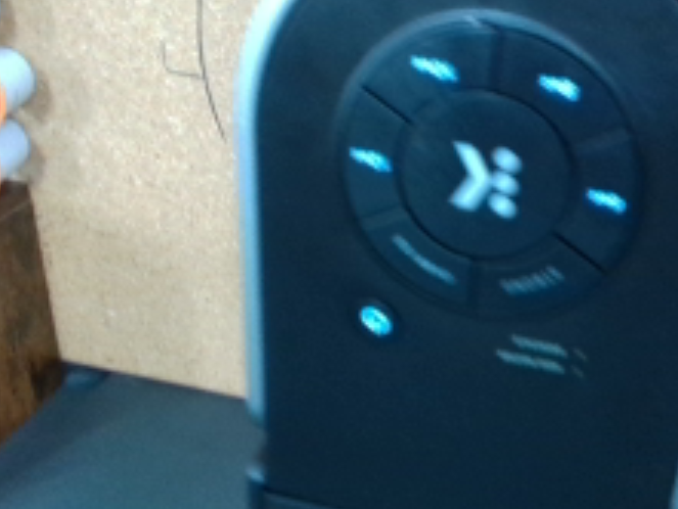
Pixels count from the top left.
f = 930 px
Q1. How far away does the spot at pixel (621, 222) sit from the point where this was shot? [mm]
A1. It's roughly 197 mm from the lens.

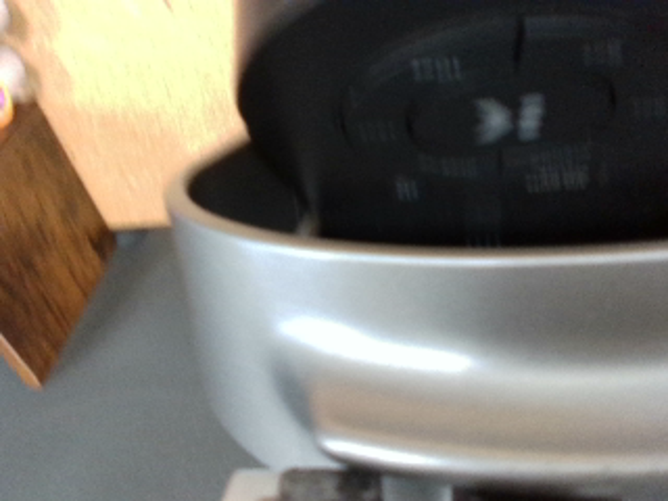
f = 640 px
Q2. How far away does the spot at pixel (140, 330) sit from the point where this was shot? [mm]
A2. It's roughly 525 mm from the lens.

